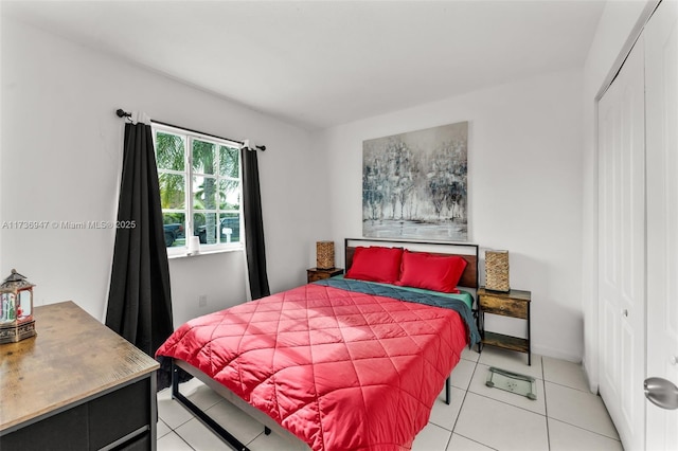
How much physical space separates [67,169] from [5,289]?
1210mm

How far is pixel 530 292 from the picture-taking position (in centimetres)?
273

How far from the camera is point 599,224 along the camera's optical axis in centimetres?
211

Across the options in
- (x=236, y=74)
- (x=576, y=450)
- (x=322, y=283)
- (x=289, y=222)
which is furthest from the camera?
(x=289, y=222)

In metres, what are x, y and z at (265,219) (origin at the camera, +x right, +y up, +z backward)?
(-0.90, 0.07, -3.55)

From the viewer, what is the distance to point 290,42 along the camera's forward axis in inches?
83.0

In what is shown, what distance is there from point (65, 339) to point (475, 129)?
3.48 metres

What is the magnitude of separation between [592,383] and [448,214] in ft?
5.83

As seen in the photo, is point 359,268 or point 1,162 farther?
point 359,268

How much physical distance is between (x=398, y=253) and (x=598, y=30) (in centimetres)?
240

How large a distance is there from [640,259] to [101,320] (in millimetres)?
3371

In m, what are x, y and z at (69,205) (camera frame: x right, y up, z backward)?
(-1.93, 0.14, -2.07)

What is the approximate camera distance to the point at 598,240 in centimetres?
212

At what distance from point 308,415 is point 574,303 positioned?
2.61 metres

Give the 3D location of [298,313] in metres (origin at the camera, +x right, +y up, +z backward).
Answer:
(-0.31, -0.68, -2.23)

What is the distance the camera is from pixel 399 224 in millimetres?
3488

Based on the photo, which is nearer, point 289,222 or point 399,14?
point 399,14

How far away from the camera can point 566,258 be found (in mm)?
2629

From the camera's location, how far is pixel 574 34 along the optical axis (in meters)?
2.07

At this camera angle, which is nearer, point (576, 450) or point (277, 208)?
point (576, 450)

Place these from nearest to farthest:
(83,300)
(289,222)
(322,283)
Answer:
1. (83,300)
2. (322,283)
3. (289,222)

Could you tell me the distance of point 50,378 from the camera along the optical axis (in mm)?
945

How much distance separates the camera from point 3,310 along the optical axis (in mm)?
1208
